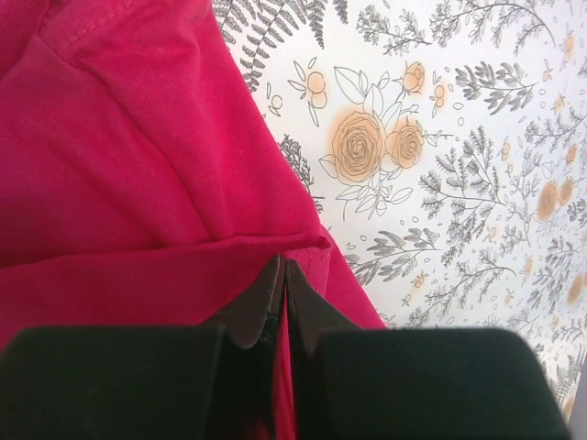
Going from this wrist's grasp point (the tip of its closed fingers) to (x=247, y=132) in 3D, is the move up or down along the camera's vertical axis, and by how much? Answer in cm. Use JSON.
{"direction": "up", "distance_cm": 5.6}

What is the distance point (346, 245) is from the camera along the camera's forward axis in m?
0.210

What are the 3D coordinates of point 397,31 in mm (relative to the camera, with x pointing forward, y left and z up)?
(195, -61, 105)

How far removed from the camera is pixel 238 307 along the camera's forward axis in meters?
0.091

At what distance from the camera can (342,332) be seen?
0.032 meters

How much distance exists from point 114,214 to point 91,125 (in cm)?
3.1

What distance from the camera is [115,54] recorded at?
112mm

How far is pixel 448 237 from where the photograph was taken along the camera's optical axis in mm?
265

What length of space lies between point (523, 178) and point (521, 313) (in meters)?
0.153

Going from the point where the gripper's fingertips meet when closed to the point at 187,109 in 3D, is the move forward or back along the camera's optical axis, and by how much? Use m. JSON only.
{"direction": "back", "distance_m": 0.024}

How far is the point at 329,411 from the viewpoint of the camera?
28 millimetres

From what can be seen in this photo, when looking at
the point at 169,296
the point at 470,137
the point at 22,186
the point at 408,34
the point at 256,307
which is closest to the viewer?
the point at 256,307

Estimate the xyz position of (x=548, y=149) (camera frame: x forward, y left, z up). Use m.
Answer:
(0.323, -0.239, 0.067)

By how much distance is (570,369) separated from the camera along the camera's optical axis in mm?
510

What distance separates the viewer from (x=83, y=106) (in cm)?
11.4

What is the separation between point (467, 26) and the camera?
225 millimetres

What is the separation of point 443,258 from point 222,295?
0.622 ft

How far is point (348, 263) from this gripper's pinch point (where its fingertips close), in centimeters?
7.4

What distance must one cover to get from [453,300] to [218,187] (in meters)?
0.231

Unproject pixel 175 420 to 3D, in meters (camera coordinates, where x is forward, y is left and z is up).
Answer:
(0.028, 0.009, -0.015)

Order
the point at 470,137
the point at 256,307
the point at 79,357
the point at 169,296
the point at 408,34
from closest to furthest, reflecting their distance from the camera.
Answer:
1. the point at 79,357
2. the point at 256,307
3. the point at 169,296
4. the point at 408,34
5. the point at 470,137

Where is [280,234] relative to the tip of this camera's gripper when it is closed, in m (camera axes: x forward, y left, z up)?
(0.014, 0.001, 0.013)

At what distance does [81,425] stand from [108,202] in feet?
0.366

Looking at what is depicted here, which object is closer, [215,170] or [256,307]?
[256,307]

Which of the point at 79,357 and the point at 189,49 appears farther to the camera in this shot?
the point at 189,49

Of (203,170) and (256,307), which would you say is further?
(203,170)

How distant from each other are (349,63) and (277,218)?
89mm
